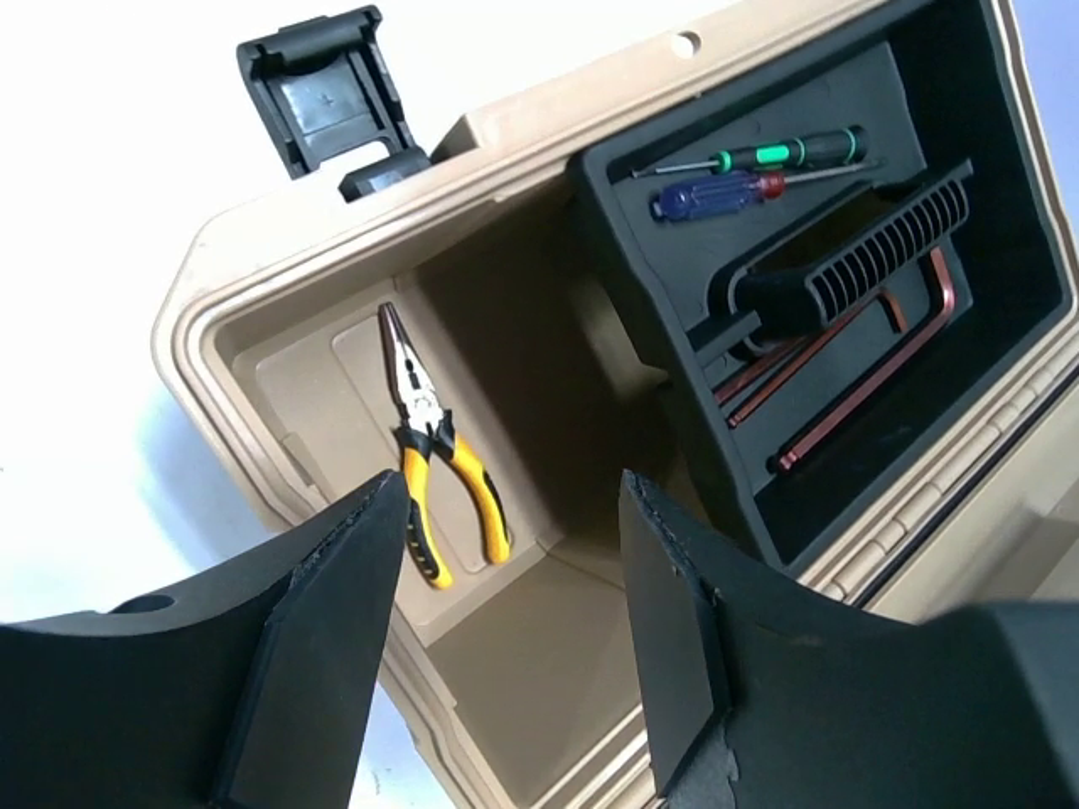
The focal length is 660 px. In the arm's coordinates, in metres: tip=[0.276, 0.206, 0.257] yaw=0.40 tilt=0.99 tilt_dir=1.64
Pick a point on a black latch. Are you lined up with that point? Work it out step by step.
Black latch: pixel (316, 76)
Where the gripper would land if lowered vertically: (336, 450)
Error right in the picture ≈ -0.032 m
Error up in the picture ≈ 0.137 m
Picture right, in the arm's axes = (cos(yaw), sin(yaw)) = (cos(0.40), sin(0.40)) = (0.921, 0.389)
Picture up, in the arm's axes = (-sin(yaw), cos(yaw)) = (-0.389, 0.921)
Move = error right × picture right + error up × picture up = -0.032 × (0.921, 0.389) + 0.137 × (-0.389, 0.921) = (-0.083, 0.114) m
Target = tip + move = (0.276, 0.206) + (-0.083, 0.114) = (0.193, 0.320) m
Distance to move = √((-0.083)² + 0.114²) = 0.141 m
Lined up (within 0.02 m)? 0.141 ≥ 0.02, so no
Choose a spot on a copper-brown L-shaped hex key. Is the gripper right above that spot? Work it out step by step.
Copper-brown L-shaped hex key: pixel (938, 278)
Where the gripper would land if lowered vertically: (336, 450)
Error right in the picture ≈ 0.327 m
Error up in the picture ≈ 0.107 m
Picture right, in the arm's axes = (cos(yaw), sin(yaw)) = (cos(0.40), sin(0.40)) = (0.921, 0.389)
Picture up, in the arm's axes = (-sin(yaw), cos(yaw)) = (-0.389, 0.921)
Move = error right × picture right + error up × picture up = 0.327 × (0.921, 0.389) + 0.107 × (-0.389, 0.921) = (0.260, 0.226) m
Target = tip + move = (0.276, 0.206) + (0.260, 0.226) = (0.536, 0.432) m
Distance to move = √(0.260² + 0.226²) = 0.344 m
Lined up (within 0.02 m)? 0.344 ≥ 0.02, so no
